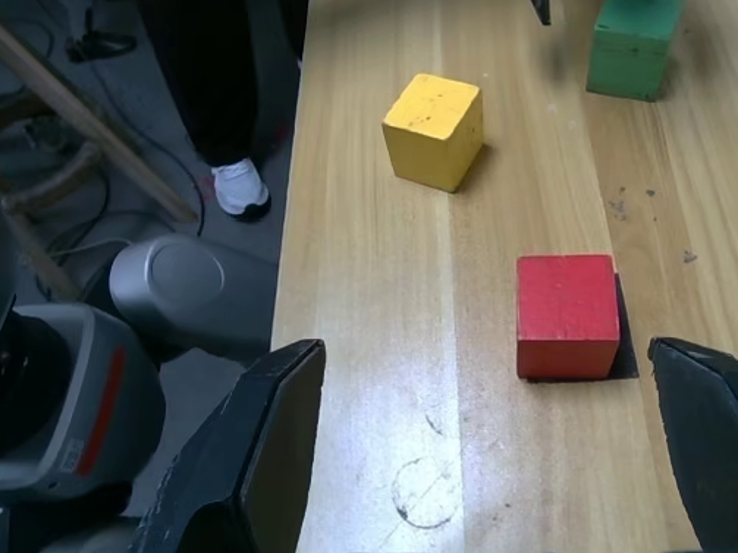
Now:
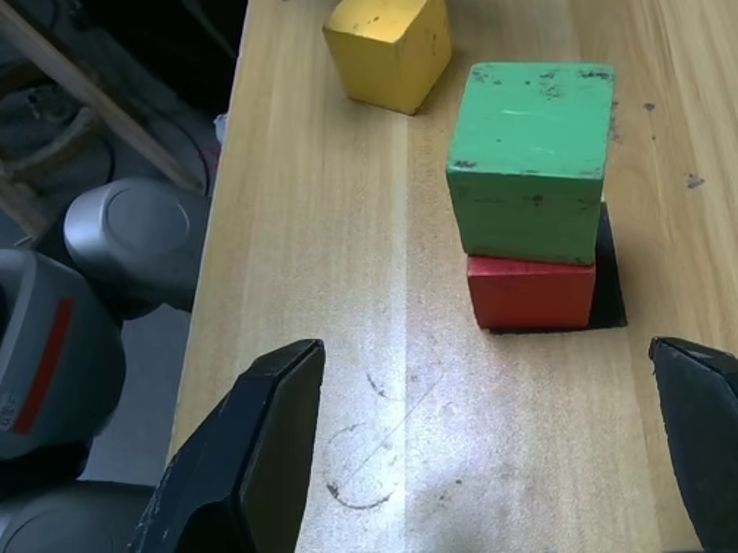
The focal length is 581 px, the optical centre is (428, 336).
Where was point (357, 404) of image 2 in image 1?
[419, 440]
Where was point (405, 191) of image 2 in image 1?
[449, 259]
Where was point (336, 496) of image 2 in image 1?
[405, 518]
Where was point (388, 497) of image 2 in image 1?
[449, 519]
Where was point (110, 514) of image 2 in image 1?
hidden
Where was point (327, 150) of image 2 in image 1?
[380, 221]
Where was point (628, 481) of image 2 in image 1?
[645, 504]
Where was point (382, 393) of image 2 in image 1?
[439, 432]
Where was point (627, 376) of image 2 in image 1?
[640, 418]
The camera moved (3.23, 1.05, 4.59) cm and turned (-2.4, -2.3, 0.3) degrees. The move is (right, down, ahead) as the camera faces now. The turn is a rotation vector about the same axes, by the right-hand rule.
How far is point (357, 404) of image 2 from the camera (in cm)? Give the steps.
Same point in image 1: (419, 440)
Lens distortion: small
Corrected for the turn = (419, 440) rotated by (2.4, 2.3, -0.3) degrees = (443, 415)
Parallax in x = 443 - 357 = 86 px
Pixels from centre = 443 - 428 = 15 px
Depth = (focal length * move right - pixels from centre * move ahead) / parallax = (581 * 3.23 - 15 * 4.59) / 86 = (1876.63 - 68.85) / 86 = 1807.78 / 86 = 21.0 cm
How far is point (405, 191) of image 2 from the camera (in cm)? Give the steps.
Same point in image 1: (449, 259)
Lens distortion: small
Corrected for the turn = (449, 259) rotated by (2.4, 2.3, -0.3) degrees = (472, 234)
Parallax in x = 472 - 405 = 67 px
Pixels from centre = 472 - 428 = 44 px
Depth = (focal length * move right - pixels from centre * move ahead) / parallax = (581 * 3.23 - 44 * 4.59) / 67 = (1876.63 - 201.96) / 67 = 1674.67 / 67 = 25.0 cm
